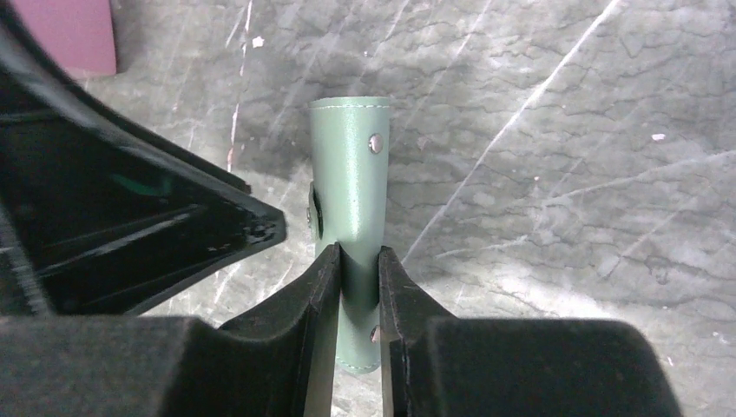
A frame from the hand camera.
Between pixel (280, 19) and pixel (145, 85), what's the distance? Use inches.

Around 4.5 inches

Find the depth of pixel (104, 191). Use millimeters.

Around 111 millimeters

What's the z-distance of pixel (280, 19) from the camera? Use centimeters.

Around 20.5 centimeters

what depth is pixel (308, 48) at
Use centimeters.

Around 20.2 centimeters

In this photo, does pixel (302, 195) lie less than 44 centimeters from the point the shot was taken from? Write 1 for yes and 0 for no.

1

